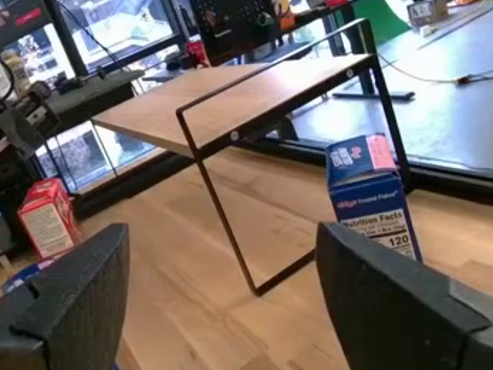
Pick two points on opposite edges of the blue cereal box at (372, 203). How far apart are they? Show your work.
Actual size: about 4.0 cm
Opposite edges: (335, 213), (404, 195)
Apparent size = sqrt((404 - 335)^2 + (213 - 195)^2) = 71 px
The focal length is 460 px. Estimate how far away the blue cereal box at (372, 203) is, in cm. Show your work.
Distance = focal length * actual size / apparent size = 460 * 4.0 / 71 = 25.9 cm
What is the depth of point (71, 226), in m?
0.525
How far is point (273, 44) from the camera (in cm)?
267.1
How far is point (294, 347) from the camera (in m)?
0.337
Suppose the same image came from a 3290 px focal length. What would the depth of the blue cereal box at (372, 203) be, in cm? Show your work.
Distance = focal length * actual size / apparent size = 3290 * 4.0 / 71 = 185.4 cm
